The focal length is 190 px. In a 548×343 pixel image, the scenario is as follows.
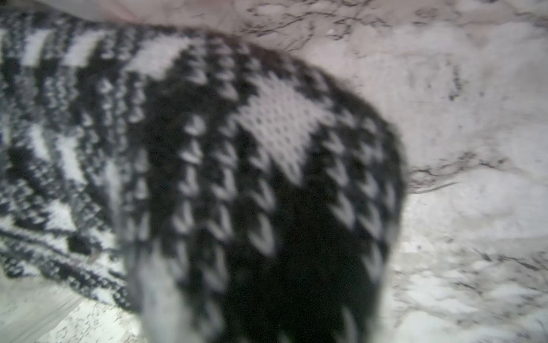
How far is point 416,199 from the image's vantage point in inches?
5.68

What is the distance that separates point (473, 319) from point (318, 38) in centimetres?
23.0

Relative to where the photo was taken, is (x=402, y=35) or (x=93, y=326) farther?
(x=93, y=326)

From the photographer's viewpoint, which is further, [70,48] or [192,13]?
[192,13]

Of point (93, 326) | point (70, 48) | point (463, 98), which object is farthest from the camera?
point (93, 326)

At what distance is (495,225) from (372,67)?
5.43 inches

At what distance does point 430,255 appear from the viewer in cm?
14.6

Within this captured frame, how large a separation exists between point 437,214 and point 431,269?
0.041 m

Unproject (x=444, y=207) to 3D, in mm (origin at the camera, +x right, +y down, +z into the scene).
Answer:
(130, 27, 142)

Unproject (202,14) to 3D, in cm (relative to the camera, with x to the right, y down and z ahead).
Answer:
(-5.3, -11.5, 15.3)

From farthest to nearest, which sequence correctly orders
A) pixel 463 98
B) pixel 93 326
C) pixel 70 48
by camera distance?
pixel 93 326, pixel 463 98, pixel 70 48

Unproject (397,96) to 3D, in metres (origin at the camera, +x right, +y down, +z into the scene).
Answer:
(0.093, -0.049, 0.139)

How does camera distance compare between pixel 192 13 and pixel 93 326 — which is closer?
pixel 192 13

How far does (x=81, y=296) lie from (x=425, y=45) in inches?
14.69

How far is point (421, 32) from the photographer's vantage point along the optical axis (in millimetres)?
133

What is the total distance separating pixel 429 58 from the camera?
13.4 centimetres

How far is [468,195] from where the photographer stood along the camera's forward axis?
13.8 cm

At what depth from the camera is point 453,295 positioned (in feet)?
0.480

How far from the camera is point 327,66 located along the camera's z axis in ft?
0.472

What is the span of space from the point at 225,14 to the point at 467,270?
260 mm

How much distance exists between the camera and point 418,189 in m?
0.143

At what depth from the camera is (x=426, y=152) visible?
14.0 cm

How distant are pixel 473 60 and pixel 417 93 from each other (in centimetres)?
3.8
